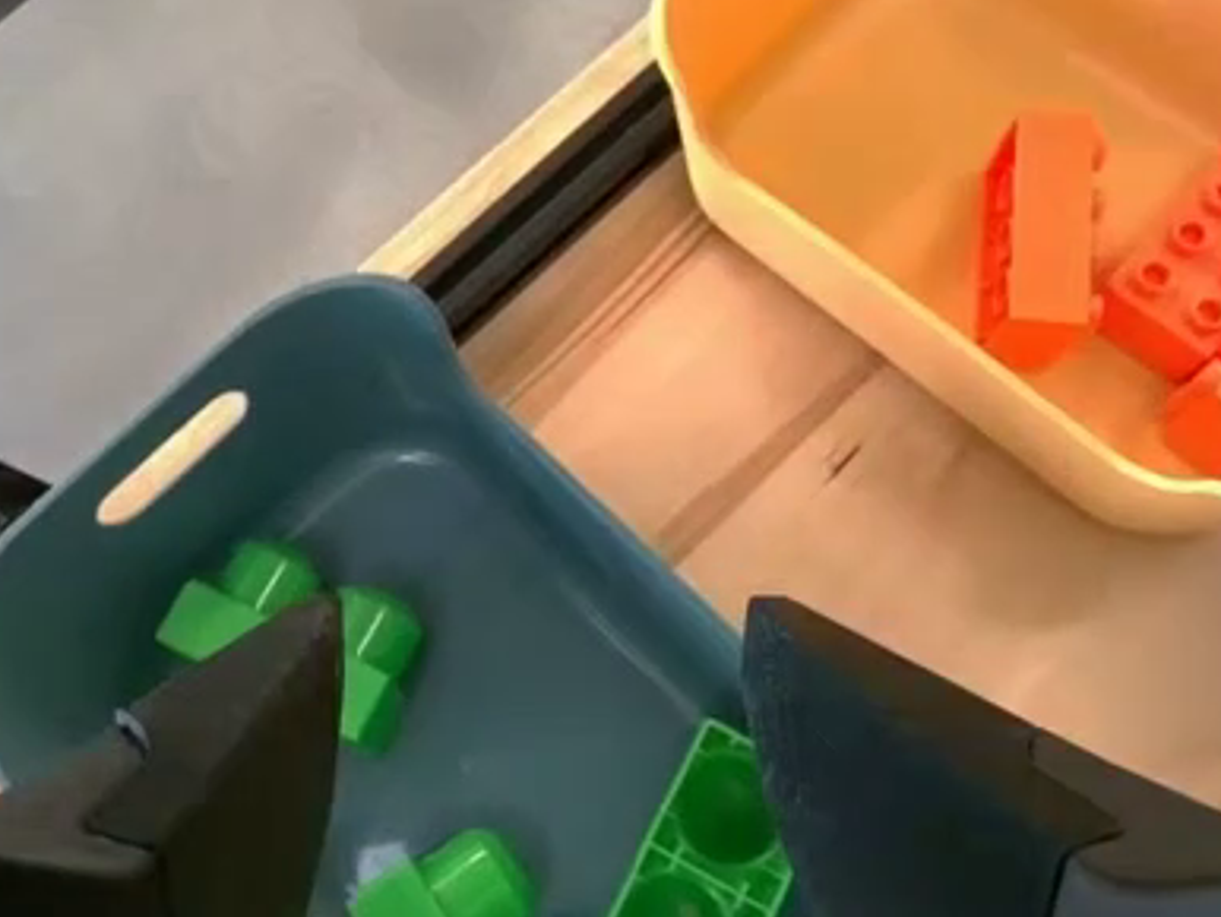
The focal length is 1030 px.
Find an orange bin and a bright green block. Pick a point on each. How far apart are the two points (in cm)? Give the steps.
Orange bin: pixel (877, 17), depth ≈ 32.8 cm
Bright green block: pixel (700, 899), depth ≈ 23.6 cm
Difference in the image plane ≈ 25.8 cm
Depth difference = 32.8 − 23.6 = 9.2 cm
Distance = √(difference in the image plane² + depth difference²) = √(25.8² + 9.2²) = 27.4 cm
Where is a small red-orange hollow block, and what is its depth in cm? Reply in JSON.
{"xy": [1039, 219], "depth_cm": 27.1}
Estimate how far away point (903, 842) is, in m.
0.076
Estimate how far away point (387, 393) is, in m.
0.293
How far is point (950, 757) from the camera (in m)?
0.071
